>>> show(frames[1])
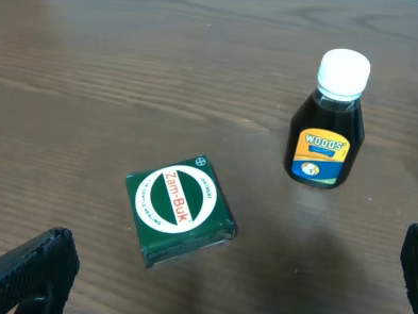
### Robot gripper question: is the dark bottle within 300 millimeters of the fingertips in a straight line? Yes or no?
Yes

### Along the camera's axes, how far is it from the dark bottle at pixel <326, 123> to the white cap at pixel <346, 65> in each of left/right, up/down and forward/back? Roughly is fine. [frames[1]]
Right 6 millimeters, up 36 millimeters and back 21 millimeters

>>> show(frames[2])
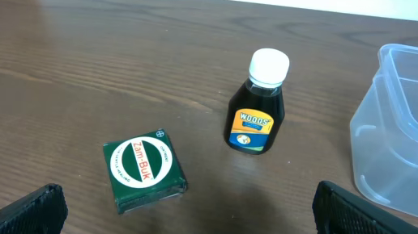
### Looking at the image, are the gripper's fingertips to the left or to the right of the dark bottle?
Left

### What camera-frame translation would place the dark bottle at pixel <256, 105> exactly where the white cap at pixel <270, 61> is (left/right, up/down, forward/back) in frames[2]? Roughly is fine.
Right 6 millimeters, up 36 millimeters and back 21 millimeters

